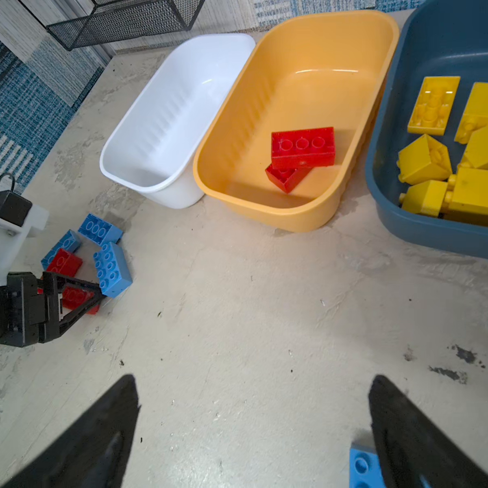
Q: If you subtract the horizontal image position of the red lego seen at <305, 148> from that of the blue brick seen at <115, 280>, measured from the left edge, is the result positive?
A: No
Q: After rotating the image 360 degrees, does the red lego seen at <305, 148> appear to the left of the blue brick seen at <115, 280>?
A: No
